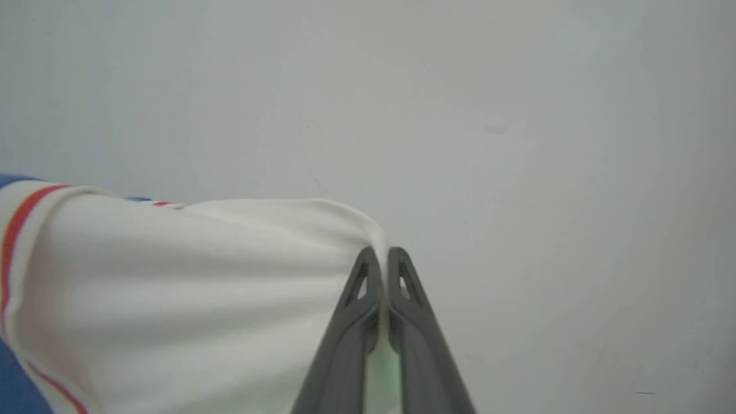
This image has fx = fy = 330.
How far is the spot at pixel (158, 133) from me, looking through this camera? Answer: I'd estimate 15.5 inches.
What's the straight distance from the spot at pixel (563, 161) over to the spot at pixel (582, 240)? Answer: Approximately 3.9 inches.
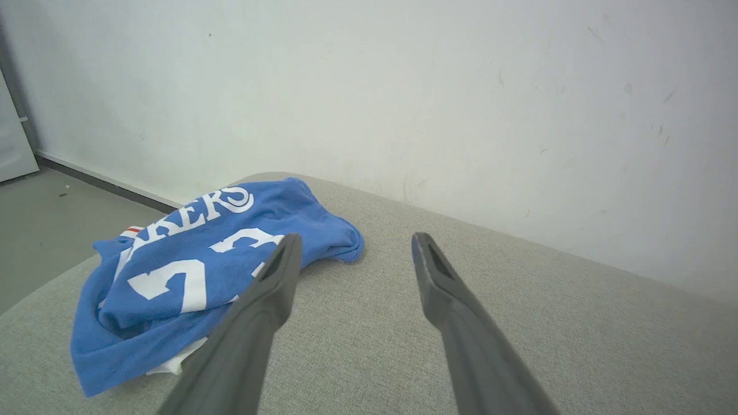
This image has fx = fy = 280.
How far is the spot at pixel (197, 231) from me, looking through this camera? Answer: I'd estimate 11.3 inches.
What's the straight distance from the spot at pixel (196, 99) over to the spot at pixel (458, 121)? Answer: Approximately 27.4 inches.
